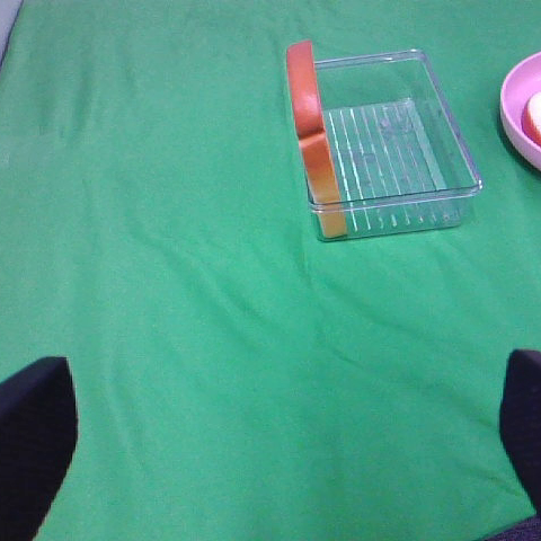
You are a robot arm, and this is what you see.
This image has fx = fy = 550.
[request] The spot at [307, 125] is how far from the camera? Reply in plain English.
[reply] 38 cm or so.
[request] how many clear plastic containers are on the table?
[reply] There is one clear plastic container.
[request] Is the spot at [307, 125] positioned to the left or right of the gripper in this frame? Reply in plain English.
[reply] Right, I think.
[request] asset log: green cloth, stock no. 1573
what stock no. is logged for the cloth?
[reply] 1573
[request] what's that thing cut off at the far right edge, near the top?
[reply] a pink round dish, partly in view
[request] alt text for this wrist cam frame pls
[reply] A clear plastic bin with an orange item standing along its left side, on a green cloth, with part of a pink dish at the right edge.
